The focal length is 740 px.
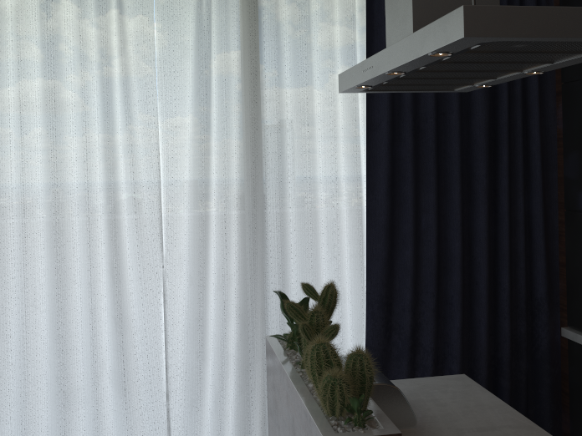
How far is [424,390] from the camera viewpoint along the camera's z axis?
2.64 metres

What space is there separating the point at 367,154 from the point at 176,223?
3.02ft

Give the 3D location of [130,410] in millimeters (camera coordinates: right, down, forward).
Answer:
(-698, 839, 3315)

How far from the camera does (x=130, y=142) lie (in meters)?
3.24

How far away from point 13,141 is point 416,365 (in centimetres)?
207

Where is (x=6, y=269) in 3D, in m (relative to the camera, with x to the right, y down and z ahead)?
(-1.22, 0.22, 3.22)

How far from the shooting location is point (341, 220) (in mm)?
3443

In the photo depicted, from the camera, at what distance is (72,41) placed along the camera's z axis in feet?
10.6

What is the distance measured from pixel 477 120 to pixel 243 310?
4.58 feet

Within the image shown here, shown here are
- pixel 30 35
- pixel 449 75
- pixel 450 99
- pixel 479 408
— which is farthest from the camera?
pixel 450 99

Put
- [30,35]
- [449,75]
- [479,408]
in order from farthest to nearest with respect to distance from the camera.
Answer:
[30,35] > [479,408] > [449,75]

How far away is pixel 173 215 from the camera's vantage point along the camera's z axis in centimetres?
330

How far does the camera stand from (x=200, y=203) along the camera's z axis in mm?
3270

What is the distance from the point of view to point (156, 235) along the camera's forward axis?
3.30 metres

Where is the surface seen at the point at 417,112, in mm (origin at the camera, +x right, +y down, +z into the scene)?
(593, -495, 3416)

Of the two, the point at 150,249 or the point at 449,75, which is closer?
the point at 449,75

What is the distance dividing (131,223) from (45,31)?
90cm

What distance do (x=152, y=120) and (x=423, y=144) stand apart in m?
1.25

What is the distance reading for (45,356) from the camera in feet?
10.8

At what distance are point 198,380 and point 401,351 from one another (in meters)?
0.94

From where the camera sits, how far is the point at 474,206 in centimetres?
348

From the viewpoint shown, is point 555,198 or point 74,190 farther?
point 555,198

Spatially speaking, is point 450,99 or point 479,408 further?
point 450,99
